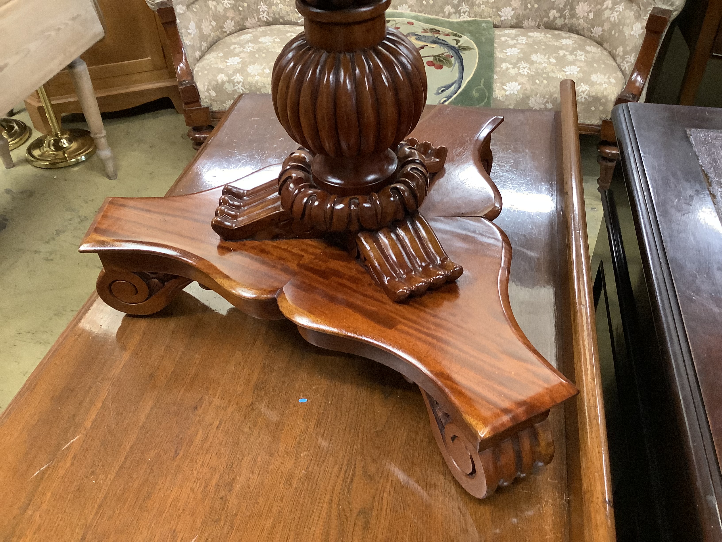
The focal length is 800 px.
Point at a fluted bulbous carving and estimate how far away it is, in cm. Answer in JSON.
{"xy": [349, 95], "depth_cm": 98.2}
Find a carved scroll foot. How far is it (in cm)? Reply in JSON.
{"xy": [492, 457], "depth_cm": 96.0}
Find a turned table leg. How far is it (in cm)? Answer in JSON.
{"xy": [92, 113], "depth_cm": 231.4}
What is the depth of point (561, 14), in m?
2.345
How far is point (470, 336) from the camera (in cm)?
99.2
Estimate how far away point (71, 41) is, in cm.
210.5
